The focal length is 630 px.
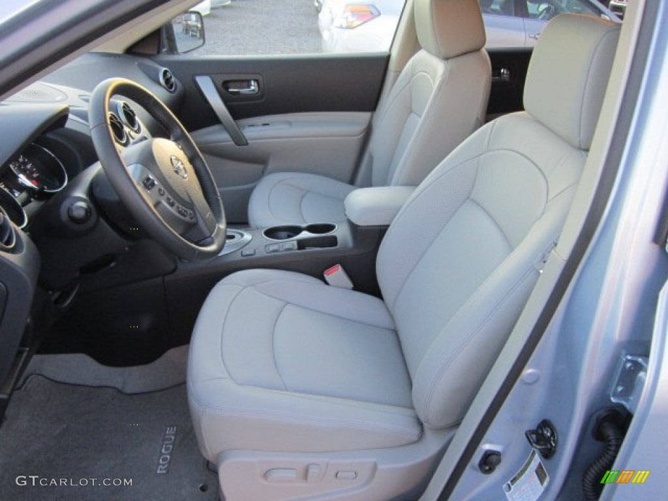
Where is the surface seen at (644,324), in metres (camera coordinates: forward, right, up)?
(0.86, 0.42, -0.10)

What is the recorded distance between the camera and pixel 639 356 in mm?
869

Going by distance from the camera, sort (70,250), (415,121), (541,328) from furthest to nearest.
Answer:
(415,121) → (70,250) → (541,328)

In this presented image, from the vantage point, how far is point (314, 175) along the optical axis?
2.53 metres

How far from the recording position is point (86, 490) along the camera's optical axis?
158 centimetres

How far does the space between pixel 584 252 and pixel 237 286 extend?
90 centimetres

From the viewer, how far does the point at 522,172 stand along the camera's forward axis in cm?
122

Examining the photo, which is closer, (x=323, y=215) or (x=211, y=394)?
(x=211, y=394)

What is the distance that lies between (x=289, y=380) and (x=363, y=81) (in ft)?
5.46

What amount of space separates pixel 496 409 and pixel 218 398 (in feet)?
1.67

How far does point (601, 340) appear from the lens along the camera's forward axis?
34.4 inches

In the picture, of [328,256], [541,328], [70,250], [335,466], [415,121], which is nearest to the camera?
[541,328]

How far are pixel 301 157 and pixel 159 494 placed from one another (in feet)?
4.93

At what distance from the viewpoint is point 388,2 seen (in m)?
3.08

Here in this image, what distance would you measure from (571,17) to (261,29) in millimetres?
5969

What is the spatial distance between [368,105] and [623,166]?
189 centimetres

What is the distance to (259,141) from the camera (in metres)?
2.62

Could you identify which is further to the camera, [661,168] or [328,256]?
[328,256]

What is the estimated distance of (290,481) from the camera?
3.99 ft

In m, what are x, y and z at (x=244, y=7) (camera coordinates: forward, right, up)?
(7.65, -1.09, 2.96)

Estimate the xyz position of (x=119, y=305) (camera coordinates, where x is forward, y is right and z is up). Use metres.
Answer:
(1.74, -0.59, -0.15)

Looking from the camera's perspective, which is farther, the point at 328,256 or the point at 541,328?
the point at 328,256

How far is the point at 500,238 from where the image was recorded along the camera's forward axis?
1221 mm
